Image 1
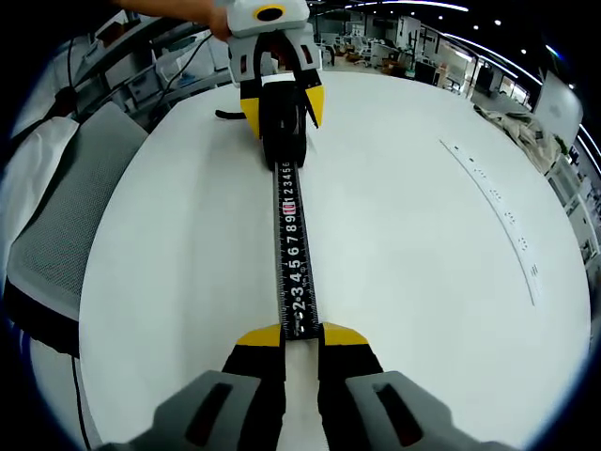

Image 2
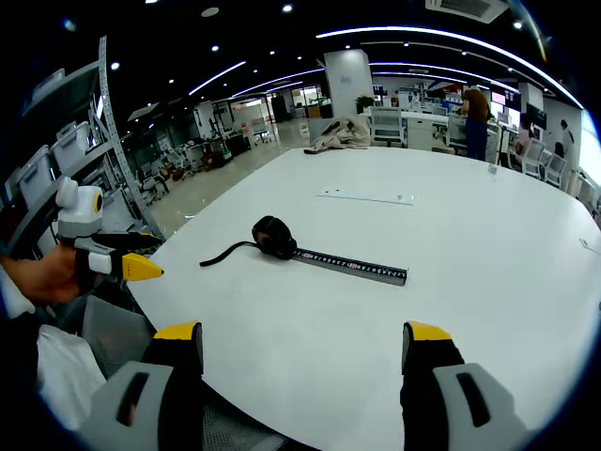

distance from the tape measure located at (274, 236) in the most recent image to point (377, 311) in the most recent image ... 24cm.
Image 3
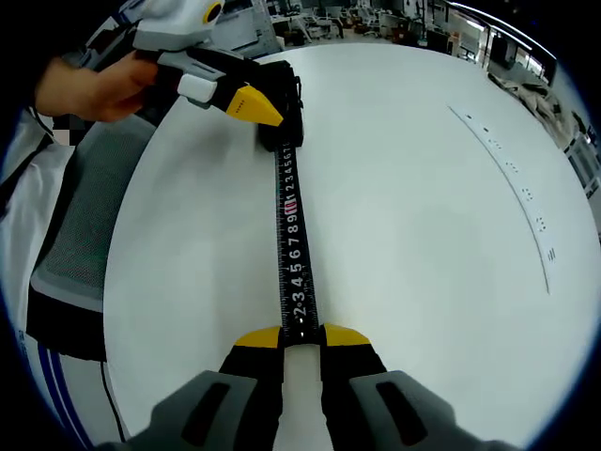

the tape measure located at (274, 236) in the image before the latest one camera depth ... 39cm.
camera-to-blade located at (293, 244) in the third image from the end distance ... 14cm.
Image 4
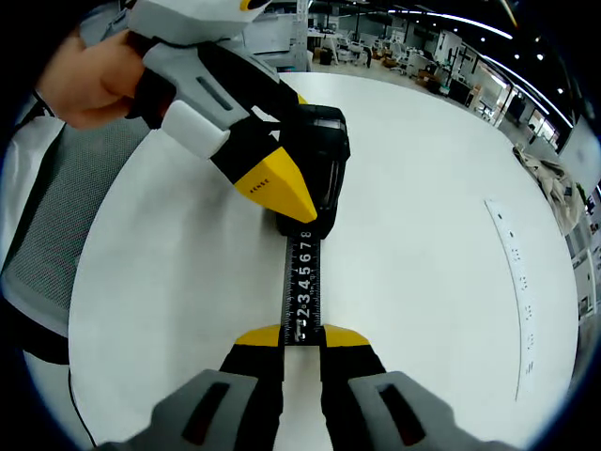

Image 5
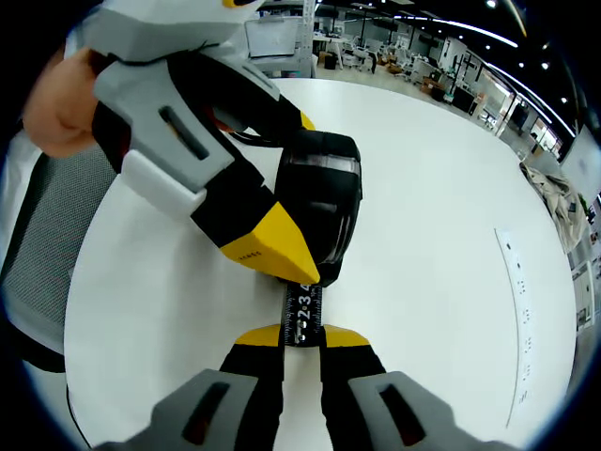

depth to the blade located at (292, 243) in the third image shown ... 13cm.
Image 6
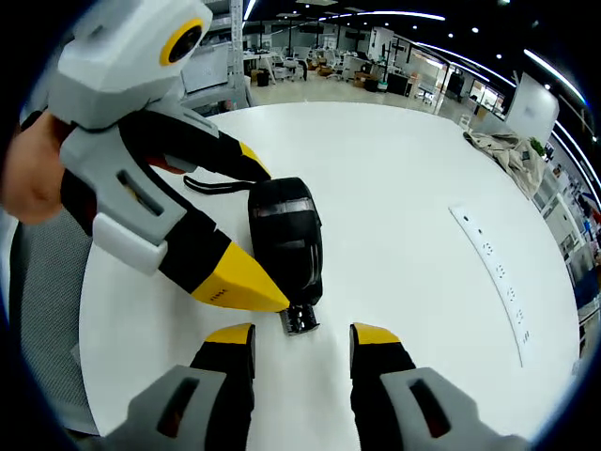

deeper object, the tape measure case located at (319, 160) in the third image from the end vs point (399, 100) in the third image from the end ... Point (399, 100) in the third image from the end.
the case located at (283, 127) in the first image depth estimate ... 17cm.
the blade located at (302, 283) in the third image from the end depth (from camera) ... 13cm.
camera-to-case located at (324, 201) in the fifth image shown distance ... 9cm.
